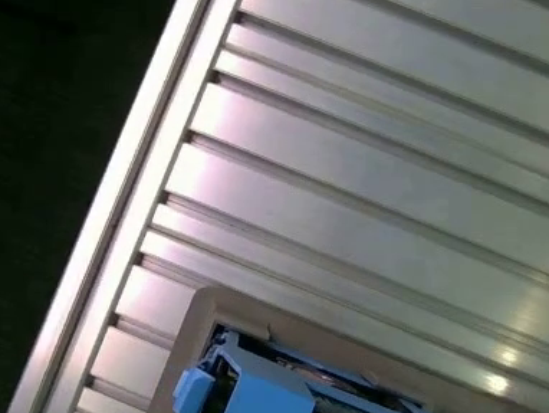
Give me the depth of the spot at (97, 32).
(A) 117 cm (B) 210 cm
A
The spot at (99, 131) is how far from the camera?
(A) 115 cm (B) 192 cm
A
Estimate depth: the spot at (5, 58).
(A) 57 cm (B) 116 cm
B
